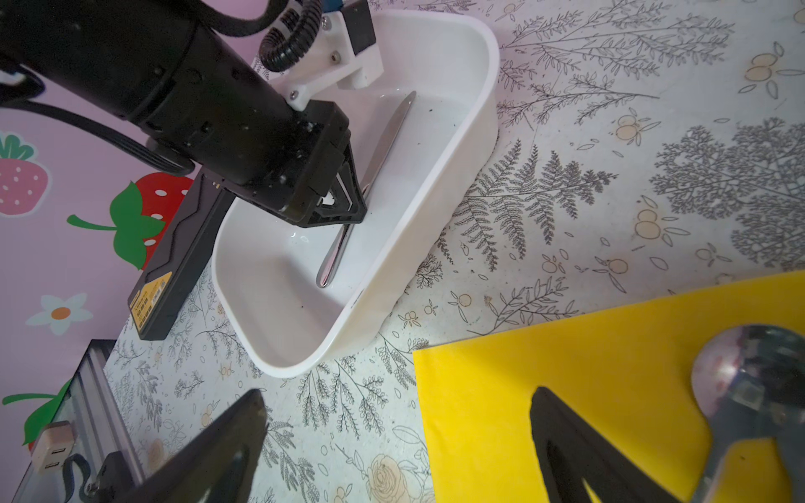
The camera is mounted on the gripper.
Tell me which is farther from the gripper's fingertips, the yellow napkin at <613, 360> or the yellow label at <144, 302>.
yellow label
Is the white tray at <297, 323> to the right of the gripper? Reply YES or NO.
NO
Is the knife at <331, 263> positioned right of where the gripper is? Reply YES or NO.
NO
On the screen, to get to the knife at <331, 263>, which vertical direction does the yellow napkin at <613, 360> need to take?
up
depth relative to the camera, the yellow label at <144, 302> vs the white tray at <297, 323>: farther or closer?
farther
